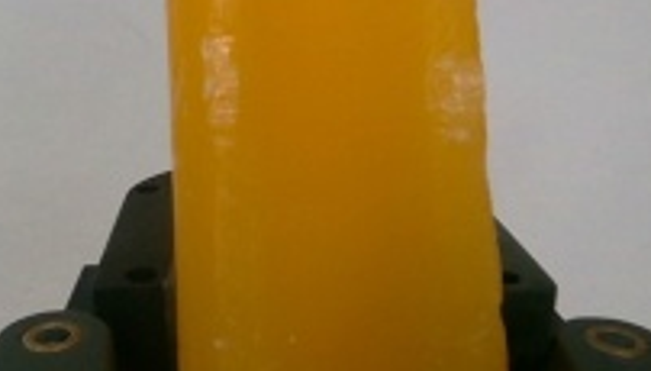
viewer distance to the surface at <153, 269>: 8.4 cm
depth of the surface at <33, 156>: 19.0 cm
distant one of the surface at <217, 179>, the surface at <636, 240>: the surface at <636, 240>
depth at the surface at <378, 243>: 7.5 cm
range the surface at <530, 185> to the surface at <378, 243>: 14.7 cm
the surface at <530, 185> depth (from camera): 21.2 cm
